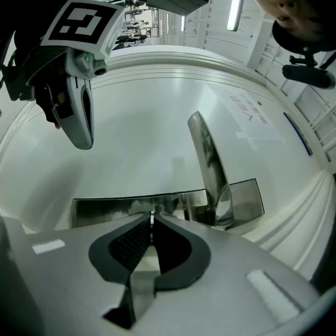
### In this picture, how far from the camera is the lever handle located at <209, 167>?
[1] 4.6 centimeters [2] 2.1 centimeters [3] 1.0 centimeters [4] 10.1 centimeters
4

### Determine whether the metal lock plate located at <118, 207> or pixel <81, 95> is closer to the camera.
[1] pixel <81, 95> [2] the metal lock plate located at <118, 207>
1

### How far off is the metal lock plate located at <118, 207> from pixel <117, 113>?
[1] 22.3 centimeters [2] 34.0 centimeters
1

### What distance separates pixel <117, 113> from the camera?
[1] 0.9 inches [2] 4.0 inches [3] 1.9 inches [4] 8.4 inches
4

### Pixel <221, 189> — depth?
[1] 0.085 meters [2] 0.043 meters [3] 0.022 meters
1

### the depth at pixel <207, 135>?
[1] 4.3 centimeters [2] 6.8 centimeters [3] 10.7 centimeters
3

